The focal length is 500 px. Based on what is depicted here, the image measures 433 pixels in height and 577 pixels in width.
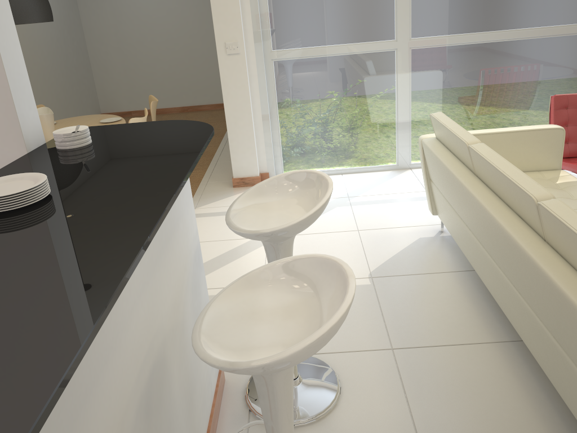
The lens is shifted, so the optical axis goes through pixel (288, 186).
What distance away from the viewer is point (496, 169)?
2.25 m

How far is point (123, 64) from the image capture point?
28.6 ft

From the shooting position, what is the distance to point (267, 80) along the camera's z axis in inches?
188

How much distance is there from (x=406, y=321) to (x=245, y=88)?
2743 millimetres

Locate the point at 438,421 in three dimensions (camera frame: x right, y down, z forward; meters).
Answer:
(0.63, 0.98, 2.08)

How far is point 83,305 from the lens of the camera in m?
0.90

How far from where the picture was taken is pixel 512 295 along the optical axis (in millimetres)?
2219

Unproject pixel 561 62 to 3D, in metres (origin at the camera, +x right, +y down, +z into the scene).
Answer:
(2.58, -1.18, 4.71)

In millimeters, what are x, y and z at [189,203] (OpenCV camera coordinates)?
(-401, 65, 2010)

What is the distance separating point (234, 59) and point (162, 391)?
3551mm

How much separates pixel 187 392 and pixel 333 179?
11.1 ft

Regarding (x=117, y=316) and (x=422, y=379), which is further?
(x=422, y=379)

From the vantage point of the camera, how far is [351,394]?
89.2 inches

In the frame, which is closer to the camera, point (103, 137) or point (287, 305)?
point (287, 305)

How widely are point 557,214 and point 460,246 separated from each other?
139cm

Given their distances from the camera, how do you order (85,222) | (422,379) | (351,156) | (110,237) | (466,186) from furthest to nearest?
(351,156) > (466,186) > (422,379) > (85,222) > (110,237)

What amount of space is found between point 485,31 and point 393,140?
51.1 inches

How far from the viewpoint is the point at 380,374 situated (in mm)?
2371

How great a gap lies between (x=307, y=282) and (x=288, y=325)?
0.17 metres

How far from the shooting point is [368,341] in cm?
260

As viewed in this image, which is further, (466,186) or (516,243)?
(466,186)

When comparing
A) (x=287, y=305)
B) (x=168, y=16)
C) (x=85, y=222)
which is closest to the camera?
(x=85, y=222)

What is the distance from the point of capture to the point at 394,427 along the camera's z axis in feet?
6.81
